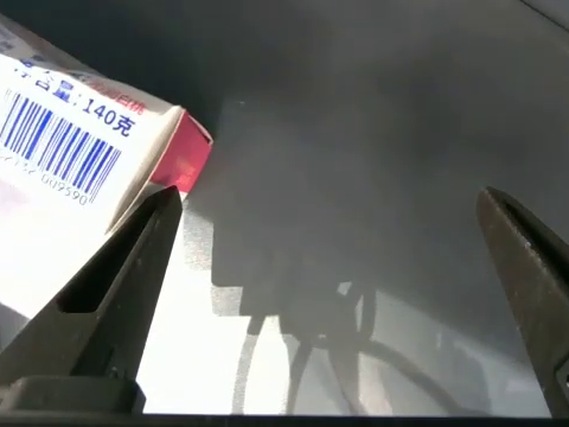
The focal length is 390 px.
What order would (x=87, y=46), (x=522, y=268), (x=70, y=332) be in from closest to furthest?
(x=70, y=332)
(x=522, y=268)
(x=87, y=46)

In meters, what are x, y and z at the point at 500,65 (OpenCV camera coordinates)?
(0.105, -0.072, 0.184)

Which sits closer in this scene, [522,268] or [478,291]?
[522,268]

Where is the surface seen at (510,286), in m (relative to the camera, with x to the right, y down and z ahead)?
(0.061, 0.020, 0.102)

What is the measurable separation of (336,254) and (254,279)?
0.04m

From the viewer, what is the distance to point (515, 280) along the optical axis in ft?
0.32

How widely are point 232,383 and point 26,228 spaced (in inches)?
4.43

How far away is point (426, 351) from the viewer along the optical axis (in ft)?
0.61

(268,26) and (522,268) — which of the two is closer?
(522,268)

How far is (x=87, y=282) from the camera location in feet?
0.28

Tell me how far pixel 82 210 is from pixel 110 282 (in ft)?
0.12

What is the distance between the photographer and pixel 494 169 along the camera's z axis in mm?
187

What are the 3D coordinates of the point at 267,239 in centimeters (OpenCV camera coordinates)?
(-0.8, 1.2, 17.8)

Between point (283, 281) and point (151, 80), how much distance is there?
108 millimetres

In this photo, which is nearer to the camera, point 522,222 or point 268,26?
point 522,222

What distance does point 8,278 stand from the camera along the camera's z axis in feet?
0.54

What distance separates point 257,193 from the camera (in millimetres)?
177

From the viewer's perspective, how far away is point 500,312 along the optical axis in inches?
7.48

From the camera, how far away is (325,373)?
0.18 meters

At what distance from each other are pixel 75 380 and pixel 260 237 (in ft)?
0.39

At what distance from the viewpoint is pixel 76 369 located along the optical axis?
0.218 ft

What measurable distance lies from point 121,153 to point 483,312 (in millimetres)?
178

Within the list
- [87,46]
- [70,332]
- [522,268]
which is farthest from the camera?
[87,46]
